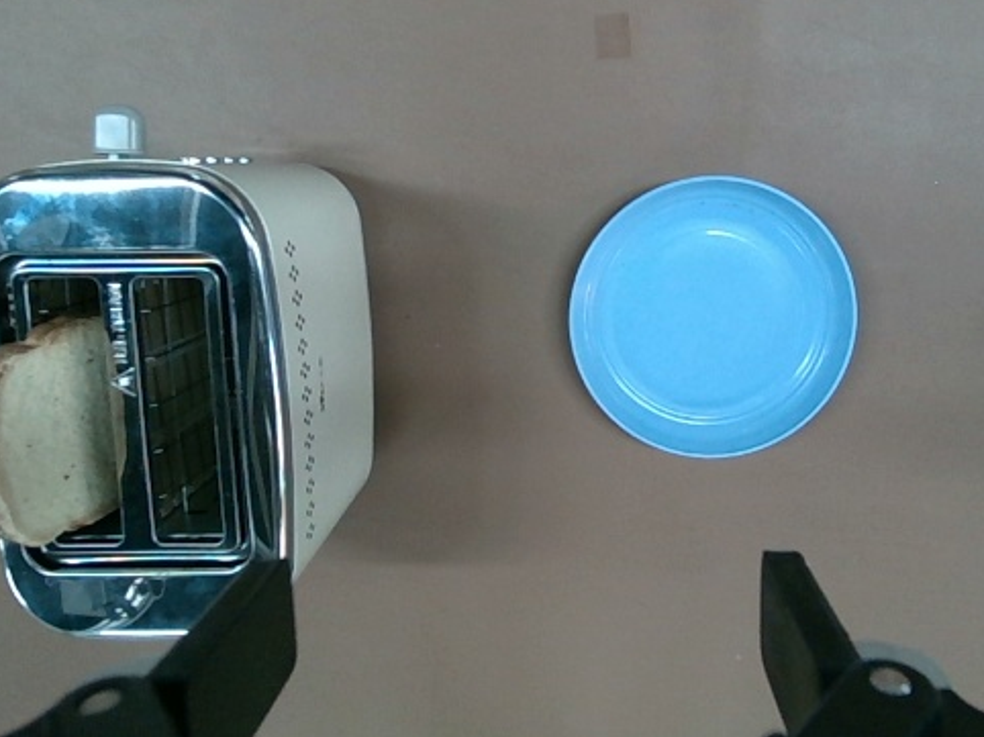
> Which vertical line of a 3x3 composition grid lies closer to the blue plate at column 713, row 297: left or right?
1: right
2: left
1
> Is a rightward sweep from the image centre the one that risks meeting the blue plate at column 713, row 297?
1: yes
2: no
1
